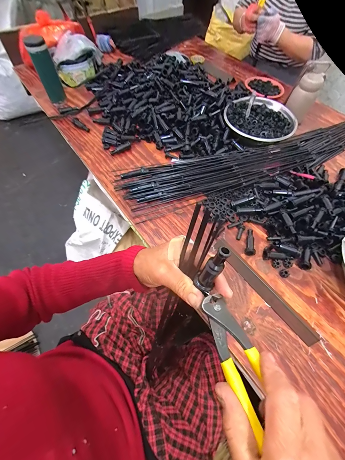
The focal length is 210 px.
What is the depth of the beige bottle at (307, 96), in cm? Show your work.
Edges: (328, 61), (296, 119)
Real span: about 22.6 cm
Span in pixels = sqrt((328 - 296)^2 + (119 - 61)^2) = 66 px
Depth = focal length * real span / span in pixels = 210 * 22.6 / 66 = 71.9 cm
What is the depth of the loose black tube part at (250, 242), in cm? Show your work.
Edges: (249, 228), (249, 256)
Real span: about 6.5 cm
Span in pixels = 256 - 228 = 28 px
Depth = focal length * real span / span in pixels = 210 * 6.5 / 28 = 48.8 cm
